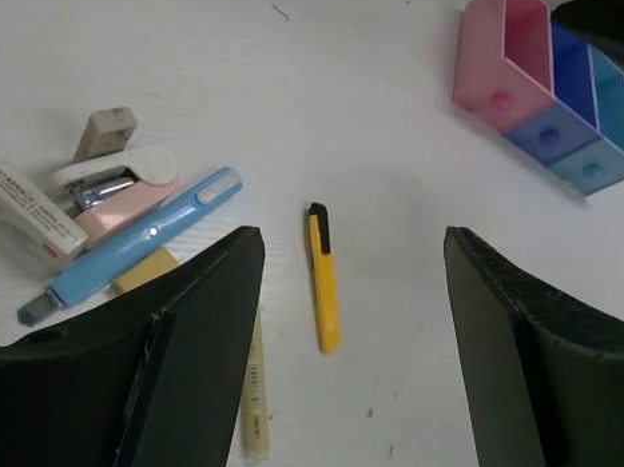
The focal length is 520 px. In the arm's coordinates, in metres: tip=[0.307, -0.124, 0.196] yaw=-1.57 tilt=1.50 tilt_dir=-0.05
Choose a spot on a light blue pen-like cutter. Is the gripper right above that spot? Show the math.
Light blue pen-like cutter: at (103, 264)
Spot straight below the gripper: (162, 370)
Offset right in the image ≈ -0.043 m
Offset up in the image ≈ 0.046 m
Image right, in the arm's axes = (cos(yaw), sin(yaw)) = (cos(-1.57), sin(-1.57)) = (0.001, -1.000)
Image up, in the arm's axes = (-sin(yaw), cos(yaw)) = (1.000, 0.001)
Move = offset right * image right + offset up * image up = -0.043 * (0.001, -1.000) + 0.046 * (1.000, 0.001) = (0.046, 0.043) m
Target = tip + move = (0.307, -0.124) + (0.046, 0.043) = (0.353, -0.081) m
Length of the move = sqrt(0.046^2 + 0.043^2) = 0.063 m
Lined up (within 0.02 m)? 0.063 >= 0.02, so no
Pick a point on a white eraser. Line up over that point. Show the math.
White eraser: at (11, 198)
Spot straight below the gripper: (162, 370)
Offset right in the image ≈ -0.092 m
Offset up in the image ≈ 0.059 m
Image right, in the arm's axes = (cos(yaw), sin(yaw)) = (cos(-1.57), sin(-1.57)) = (0.001, -1.000)
Image up, in the arm's axes = (-sin(yaw), cos(yaw)) = (1.000, 0.001)
Move = offset right * image right + offset up * image up = -0.092 * (0.001, -1.000) + 0.059 * (1.000, 0.001) = (0.059, 0.092) m
Target = tip + move = (0.307, -0.124) + (0.059, 0.092) = (0.366, -0.032) m
Length of the move = sqrt(0.059^2 + 0.092^2) = 0.109 m
Already lined up (within 0.02 m)? 0.109 >= 0.02, so no
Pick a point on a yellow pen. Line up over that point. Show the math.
Yellow pen: at (320, 224)
Spot straight below the gripper: (162, 370)
Offset right in the image ≈ 0.083 m
Offset up in the image ≈ 0.108 m
Image right, in the arm's axes = (cos(yaw), sin(yaw)) = (cos(-1.57), sin(-1.57)) = (0.001, -1.000)
Image up, in the arm's axes = (-sin(yaw), cos(yaw)) = (1.000, 0.001)
Move = offset right * image right + offset up * image up = 0.083 * (0.001, -1.000) + 0.108 * (1.000, 0.001) = (0.108, -0.083) m
Target = tip + move = (0.307, -0.124) + (0.108, -0.083) = (0.415, -0.207) m
Length of the move = sqrt(0.108^2 + (-0.083)^2) = 0.136 m
Already lined up (within 0.02 m)? 0.136 >= 0.02, so no
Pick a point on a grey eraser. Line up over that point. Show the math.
Grey eraser: at (108, 131)
Spot straight below the gripper: (162, 370)
Offset right in the image ≈ -0.063 m
Offset up in the image ≈ 0.096 m
Image right, in the arm's axes = (cos(yaw), sin(yaw)) = (cos(-1.57), sin(-1.57)) = (0.001, -1.000)
Image up, in the arm's axes = (-sin(yaw), cos(yaw)) = (1.000, 0.001)
Move = offset right * image right + offset up * image up = -0.063 * (0.001, -1.000) + 0.096 * (1.000, 0.001) = (0.096, 0.063) m
Target = tip + move = (0.307, -0.124) + (0.096, 0.063) = (0.403, -0.061) m
Length of the move = sqrt(0.096^2 + 0.063^2) = 0.115 m
Already lined up (within 0.02 m)? 0.115 >= 0.02, so no
